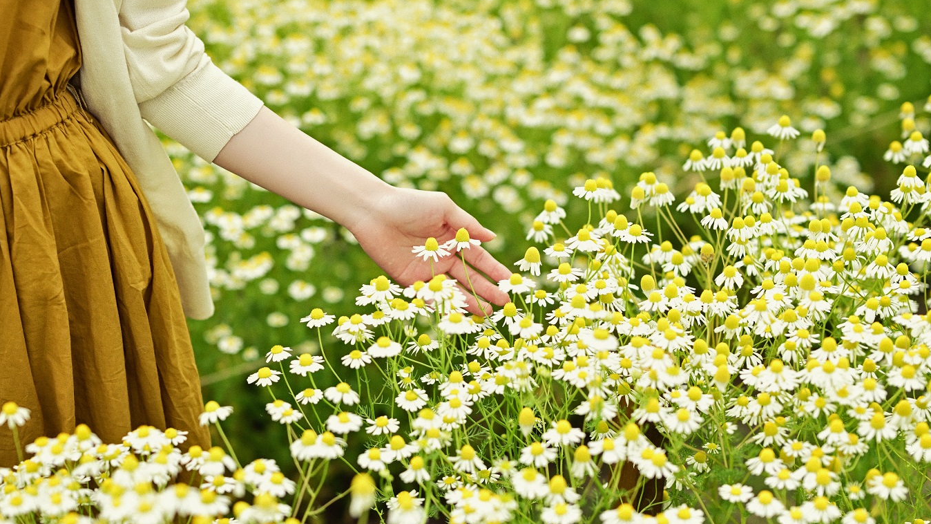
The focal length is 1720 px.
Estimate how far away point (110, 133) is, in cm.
161.1
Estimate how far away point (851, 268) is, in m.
1.72
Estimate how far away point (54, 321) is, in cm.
154.1
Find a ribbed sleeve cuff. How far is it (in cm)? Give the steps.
Pixel: (202, 110)
Opposite edges: (142, 117), (262, 101)
Span in the image = √((262 - 142)² + (117 - 101)²) = 121 px
Physical span ≈ 11.4 cm
Distance = focal length × physical span / span in the image = 1720 × 11.4 / 121 = 162.0 cm
